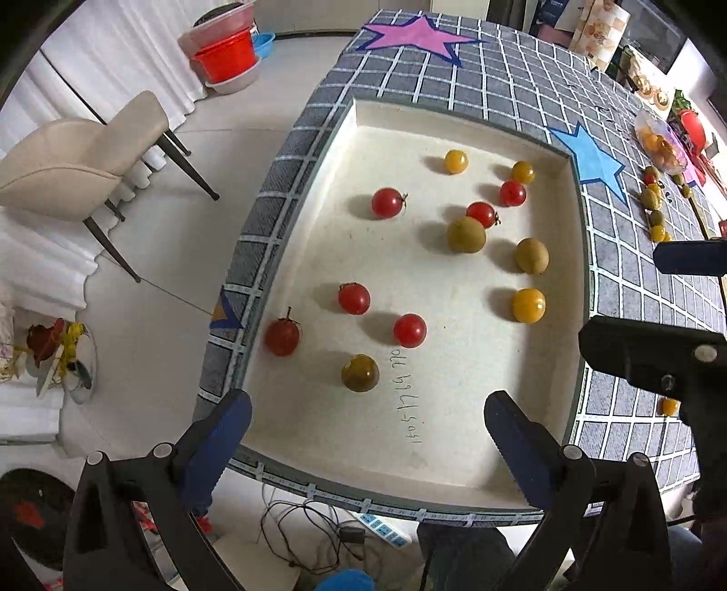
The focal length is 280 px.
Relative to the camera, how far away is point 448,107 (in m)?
0.230

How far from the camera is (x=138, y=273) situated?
2.712 feet

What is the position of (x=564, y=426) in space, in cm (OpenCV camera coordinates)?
(12.8, 7.5, 13.6)

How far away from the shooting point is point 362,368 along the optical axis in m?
0.161

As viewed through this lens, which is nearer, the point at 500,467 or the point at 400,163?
the point at 500,467

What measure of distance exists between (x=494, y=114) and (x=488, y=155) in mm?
76

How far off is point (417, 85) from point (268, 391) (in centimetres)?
34.1

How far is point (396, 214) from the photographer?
0.199 m

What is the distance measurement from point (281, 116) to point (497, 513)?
1.317m

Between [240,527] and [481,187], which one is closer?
[481,187]

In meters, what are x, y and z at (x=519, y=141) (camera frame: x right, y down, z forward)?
(0.137, -0.149, 0.189)

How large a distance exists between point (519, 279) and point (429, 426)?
0.122 metres

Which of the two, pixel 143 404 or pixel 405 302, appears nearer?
pixel 405 302

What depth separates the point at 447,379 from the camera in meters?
0.172

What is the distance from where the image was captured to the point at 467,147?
0.215 m

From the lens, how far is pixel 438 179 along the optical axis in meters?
0.206

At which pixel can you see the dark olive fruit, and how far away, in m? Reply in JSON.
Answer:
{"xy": [360, 374], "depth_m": 0.160}

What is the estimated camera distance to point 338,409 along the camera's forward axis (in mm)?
172

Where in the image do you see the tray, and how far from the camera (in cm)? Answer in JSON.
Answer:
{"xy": [459, 114], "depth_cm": 18.8}
